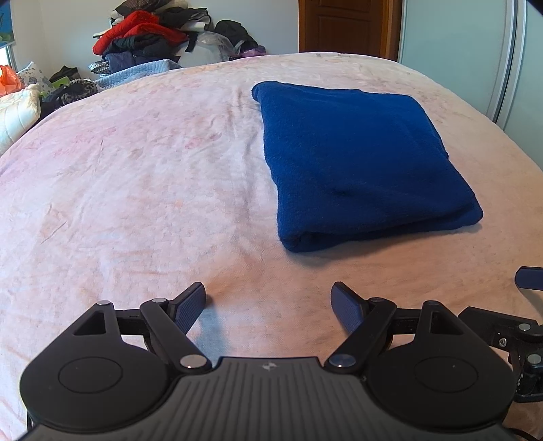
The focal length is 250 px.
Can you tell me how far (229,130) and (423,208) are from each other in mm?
244

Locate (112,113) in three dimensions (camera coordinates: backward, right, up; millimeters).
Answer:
(-413, -322, 230)

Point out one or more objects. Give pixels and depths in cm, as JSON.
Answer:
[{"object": "folded blue garment", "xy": [360, 163], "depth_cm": 19.4}, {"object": "pink bedspread", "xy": [136, 187], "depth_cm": 24.2}]

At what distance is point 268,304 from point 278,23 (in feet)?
8.152

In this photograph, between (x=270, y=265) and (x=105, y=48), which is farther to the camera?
(x=105, y=48)

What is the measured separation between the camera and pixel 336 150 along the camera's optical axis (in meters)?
0.203

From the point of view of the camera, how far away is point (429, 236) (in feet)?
0.593

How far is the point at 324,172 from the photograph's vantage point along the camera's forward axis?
18.5cm

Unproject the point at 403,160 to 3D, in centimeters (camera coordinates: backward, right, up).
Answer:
(-19.1, 11.5, 5.5)

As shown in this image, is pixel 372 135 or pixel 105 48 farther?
pixel 105 48

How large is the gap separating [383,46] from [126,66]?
7.454 feet

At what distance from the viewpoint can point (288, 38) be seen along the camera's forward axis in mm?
1892

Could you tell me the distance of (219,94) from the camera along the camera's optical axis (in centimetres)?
40.7

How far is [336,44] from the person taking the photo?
191.1cm

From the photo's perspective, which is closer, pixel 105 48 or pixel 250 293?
pixel 250 293

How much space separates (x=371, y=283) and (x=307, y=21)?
2.467m

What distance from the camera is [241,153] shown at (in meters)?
0.269

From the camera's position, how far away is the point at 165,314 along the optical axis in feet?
0.273
